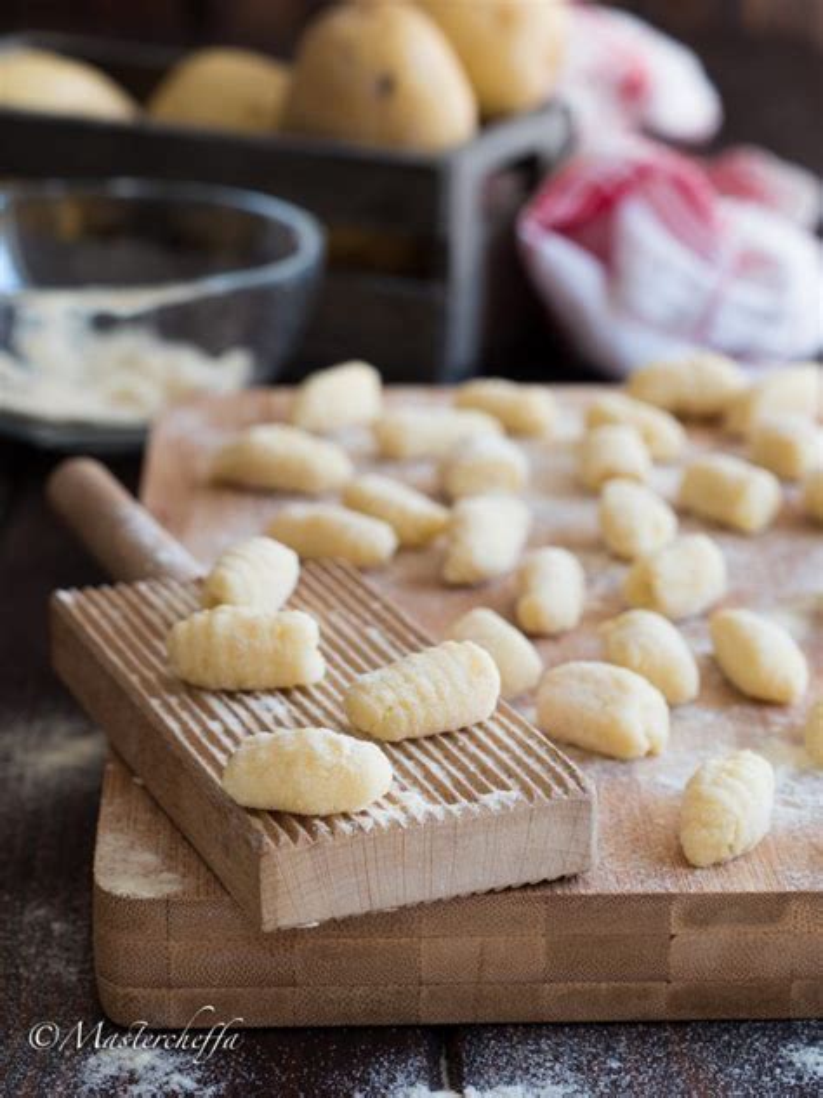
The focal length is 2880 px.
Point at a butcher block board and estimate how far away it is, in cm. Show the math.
Position in the image: (507, 932)
Edge pixels: (101, 827), (820, 801)
Span in pixels = √((820 - 101)² + (827 - 801)²) = 719 px
Real span ≈ 13.9 cm
Distance from the camera = focal length · real span / span in pixels = 2880 · 13.9 / 719 = 55.7 cm
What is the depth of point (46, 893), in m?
0.600
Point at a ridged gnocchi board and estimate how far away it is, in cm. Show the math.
Position in the image: (318, 859)
Edge pixels: (52, 629), (579, 869)
Span in pixels = √((579 - 52)² + (869 - 629)²) = 579 px
Real span ≈ 11.2 cm
Distance from the camera = focal length · real span / span in pixels = 2880 · 11.2 / 579 = 55.7 cm
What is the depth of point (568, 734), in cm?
60.6
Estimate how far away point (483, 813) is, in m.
0.542
